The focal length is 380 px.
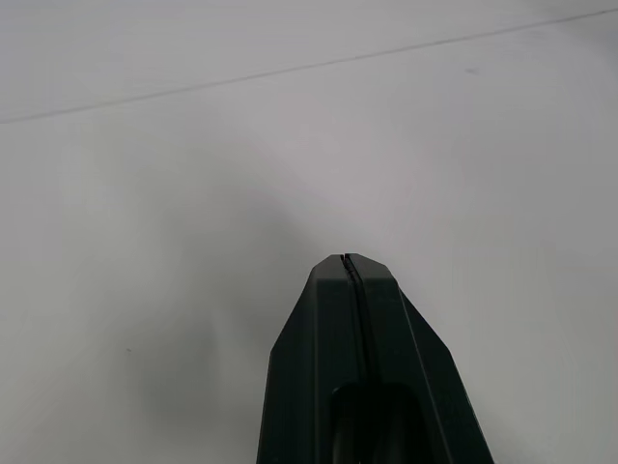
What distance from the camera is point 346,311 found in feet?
0.218

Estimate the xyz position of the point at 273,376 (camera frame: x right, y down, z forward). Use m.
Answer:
(-0.006, 0.023, 0.061)

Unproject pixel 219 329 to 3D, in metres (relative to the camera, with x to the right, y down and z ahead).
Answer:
(-0.030, 0.032, 0.128)

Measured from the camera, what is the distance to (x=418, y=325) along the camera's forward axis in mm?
67

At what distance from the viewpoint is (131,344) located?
0.126m

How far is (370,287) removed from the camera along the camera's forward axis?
7.1 cm

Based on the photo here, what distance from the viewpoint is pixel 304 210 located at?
167mm

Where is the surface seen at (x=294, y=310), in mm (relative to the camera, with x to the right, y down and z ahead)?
(-3, 15, 74)

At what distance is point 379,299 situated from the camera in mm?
69

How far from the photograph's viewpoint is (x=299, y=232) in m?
0.159

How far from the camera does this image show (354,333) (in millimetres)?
64

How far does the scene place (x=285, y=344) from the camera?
0.065 metres
